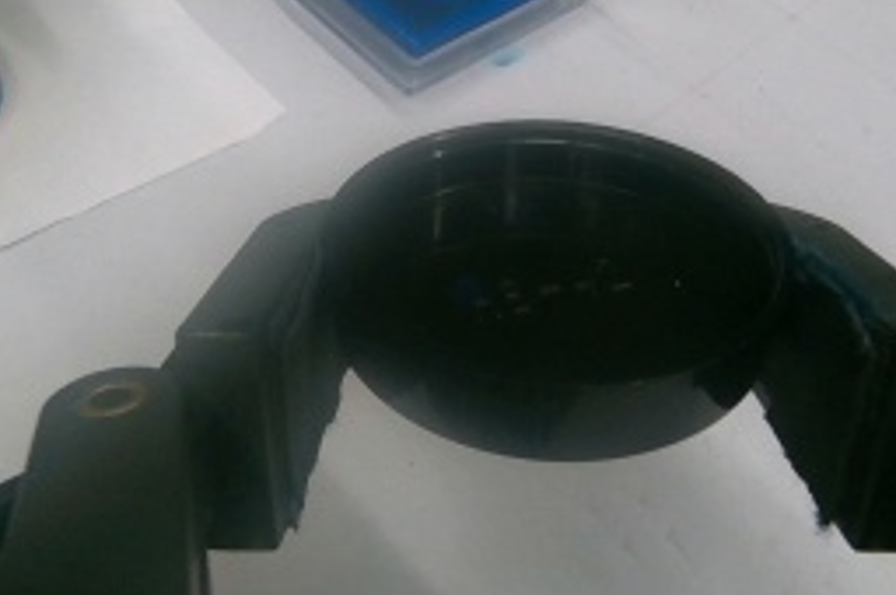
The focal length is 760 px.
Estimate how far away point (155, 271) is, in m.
0.177
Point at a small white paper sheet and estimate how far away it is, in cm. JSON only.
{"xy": [131, 96], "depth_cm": 20.6}
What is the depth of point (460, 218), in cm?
11.0
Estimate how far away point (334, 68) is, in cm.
22.7
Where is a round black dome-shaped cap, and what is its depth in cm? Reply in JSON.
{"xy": [558, 257], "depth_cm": 10.6}
